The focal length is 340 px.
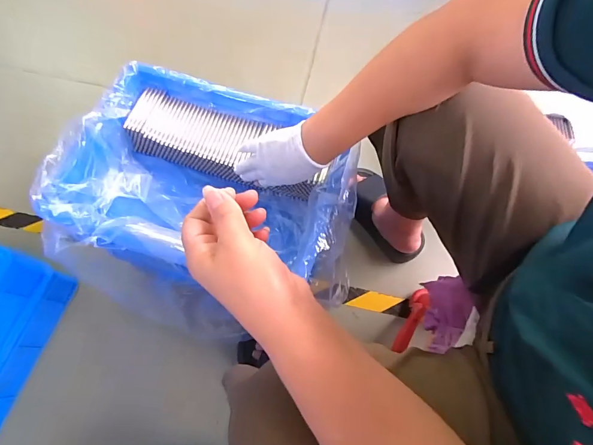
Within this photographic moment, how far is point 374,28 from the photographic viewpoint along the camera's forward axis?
103.5cm

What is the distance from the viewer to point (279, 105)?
1.867ft

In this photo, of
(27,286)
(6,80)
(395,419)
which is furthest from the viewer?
(6,80)

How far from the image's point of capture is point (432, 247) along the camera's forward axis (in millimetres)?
744

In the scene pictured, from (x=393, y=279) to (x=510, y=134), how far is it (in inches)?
17.45

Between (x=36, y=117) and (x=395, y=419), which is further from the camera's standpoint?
(x=36, y=117)

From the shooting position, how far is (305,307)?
0.241 meters

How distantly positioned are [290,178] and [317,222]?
3.08 inches

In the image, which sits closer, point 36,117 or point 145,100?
point 145,100

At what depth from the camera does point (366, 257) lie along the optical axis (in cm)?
78.8

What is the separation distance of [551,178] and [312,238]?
287 mm

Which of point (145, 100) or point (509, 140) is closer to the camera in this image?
point (509, 140)

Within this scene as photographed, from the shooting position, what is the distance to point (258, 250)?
240 millimetres

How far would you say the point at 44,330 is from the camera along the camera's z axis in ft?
2.286

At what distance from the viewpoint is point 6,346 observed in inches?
24.54

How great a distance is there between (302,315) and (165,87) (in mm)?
526

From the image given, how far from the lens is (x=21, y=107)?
0.941 metres

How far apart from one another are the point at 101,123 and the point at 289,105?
0.299 m

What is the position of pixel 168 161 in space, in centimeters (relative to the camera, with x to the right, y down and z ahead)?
(-23.9, -11.4, 64.1)

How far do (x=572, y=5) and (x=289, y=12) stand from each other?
3.636 feet

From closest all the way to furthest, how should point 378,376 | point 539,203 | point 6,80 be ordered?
point 378,376, point 539,203, point 6,80

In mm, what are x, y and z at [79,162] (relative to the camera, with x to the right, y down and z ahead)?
(-328, -90, 519)

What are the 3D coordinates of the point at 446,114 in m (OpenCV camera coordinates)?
(0.170, -0.122, 0.390)
